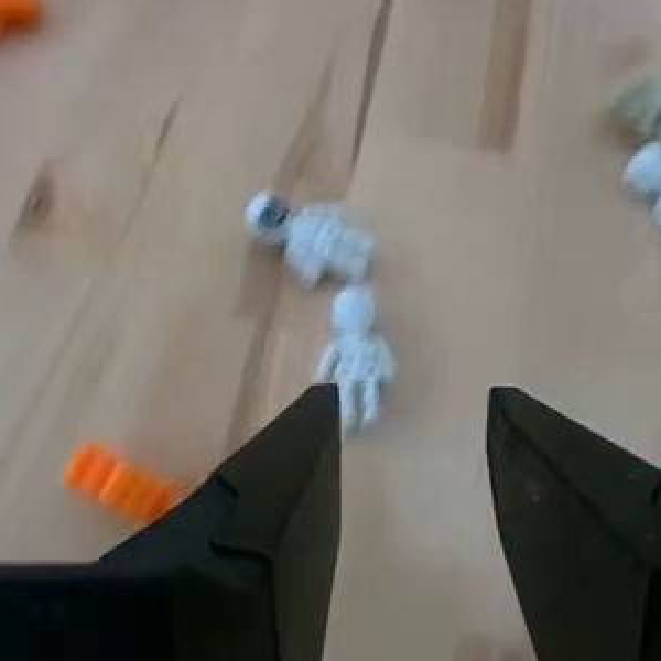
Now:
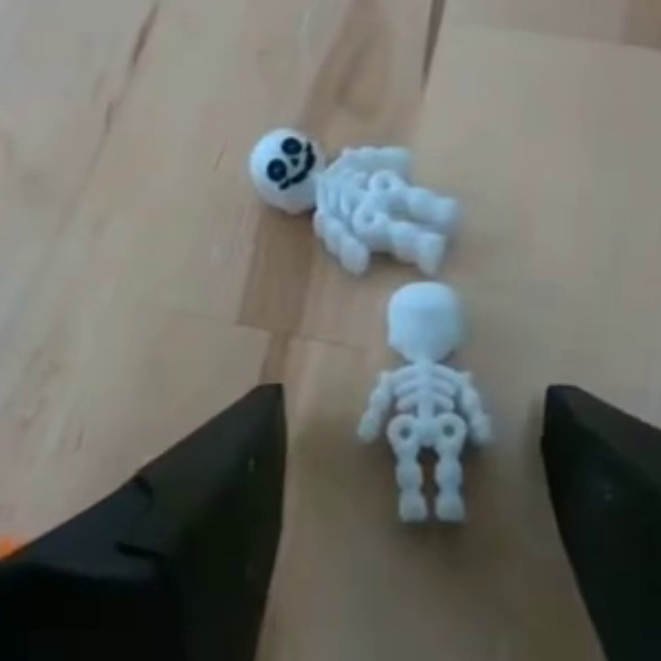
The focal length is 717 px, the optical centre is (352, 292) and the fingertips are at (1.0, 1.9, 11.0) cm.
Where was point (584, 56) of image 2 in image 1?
[454, 156]
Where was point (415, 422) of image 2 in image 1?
[351, 367]
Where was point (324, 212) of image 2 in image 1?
[294, 245]
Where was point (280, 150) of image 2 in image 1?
[267, 205]
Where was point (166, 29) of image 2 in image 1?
[183, 121]
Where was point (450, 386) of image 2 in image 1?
[372, 347]
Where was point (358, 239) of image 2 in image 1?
[314, 261]
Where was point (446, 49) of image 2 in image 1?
[368, 144]
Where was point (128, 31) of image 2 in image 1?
[156, 121]
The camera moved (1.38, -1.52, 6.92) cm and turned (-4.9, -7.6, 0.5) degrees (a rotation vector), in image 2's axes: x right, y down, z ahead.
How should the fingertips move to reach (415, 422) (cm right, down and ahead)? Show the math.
Same point in image 1: (351, 367)
Lens distortion: small
Corrected for the turn = (351, 367) rotated by (4.9, 7.6, -0.5) degrees = (447, 305)
Shift in y = 305 - 422 = -117 px
Pixels from centre = 305 - 292 = 13 px
Depth = (focal length * move down - pixels from centre * move ahead) / shift = (717 * (-1.52) - 13 * 6.92) / (-117) = (-1089.84 - 89.96) / (-117) = -1179.8 / (-117) = 10.1 cm
Right of the camera = (x - centre x) * depth / focal length = (415 - 352) * 10.1 / 717 = 0.9 cm
Down from the camera = (y - centre y) * depth / focal length = (422 - 292) * 10.1 / 717 = 1.8 cm
From the fingertips = (right, down, depth) - fingertips = (0.9, 1.8, 10.1) - (1.0, 1.9, 11.0) = (-0.1, -0.1, -0.9) cm
Is that point where the fingertips would close? yes
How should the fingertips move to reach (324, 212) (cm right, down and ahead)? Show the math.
Same point in image 1: (294, 245)
Lens distortion: small
Corrected for the turn = (294, 245) rotated by (4.9, 7.6, -0.5) degrees = (389, 183)
Shift in x = 389 - 324 = 65 px
Pixels from centre = 389 - 352 = 37 px
Depth = (focal length * move right - pixels from centre * move ahead) / shift = (717 * 1.38 - 37 * 6.92) / 65 = (989.46 - 256.04) / 65 = 733.42 / 65 = 11.3 cm
Right of the camera = (x - centre x) * depth / focal length = (324 - 352) * 11.3 / 717 = -0.4 cm
Down from the camera = (y - centre y) * depth / focal length = (212 - 292) * 11.3 / 717 = -1.3 cm
From the fingertips = (right, down, depth) - fingertips = (-0.4, -1.3, 11.3) - (1.0, 1.9, 11.0) = (-1.4, -3.2, 0.3) cm
Is that point where the fingertips would close? no
